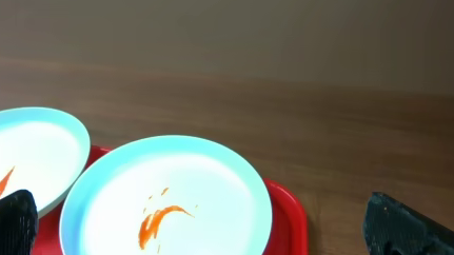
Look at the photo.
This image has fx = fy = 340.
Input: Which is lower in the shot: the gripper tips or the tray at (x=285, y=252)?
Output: the tray at (x=285, y=252)
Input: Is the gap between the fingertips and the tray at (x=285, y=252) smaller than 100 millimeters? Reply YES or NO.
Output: NO
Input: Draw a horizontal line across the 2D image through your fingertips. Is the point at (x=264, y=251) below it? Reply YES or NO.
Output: YES
